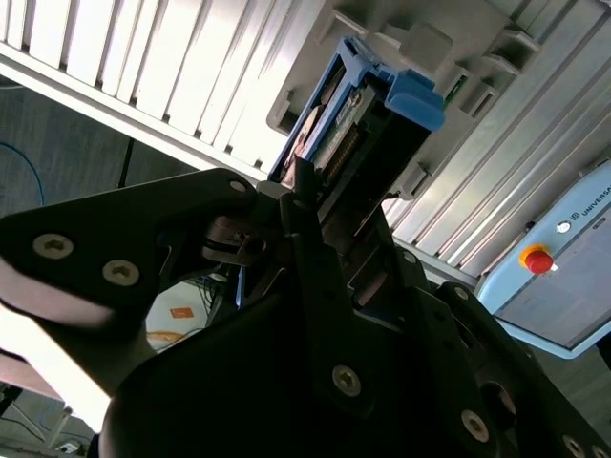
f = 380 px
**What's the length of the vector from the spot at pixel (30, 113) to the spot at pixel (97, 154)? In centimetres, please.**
24.2 centimetres.

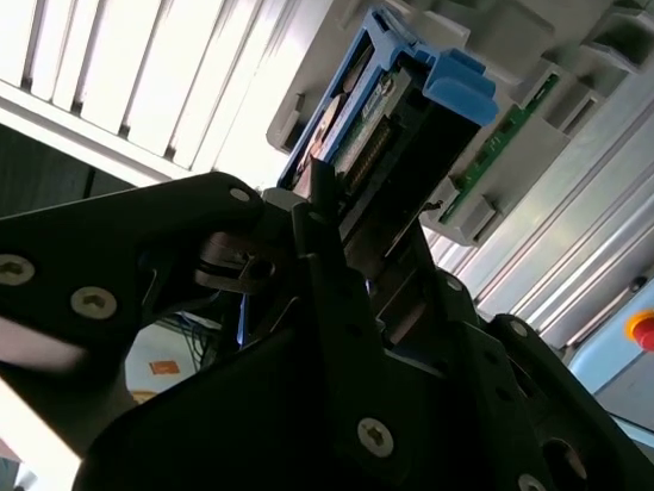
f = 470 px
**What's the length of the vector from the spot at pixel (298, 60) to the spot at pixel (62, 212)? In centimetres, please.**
30.0 centimetres.

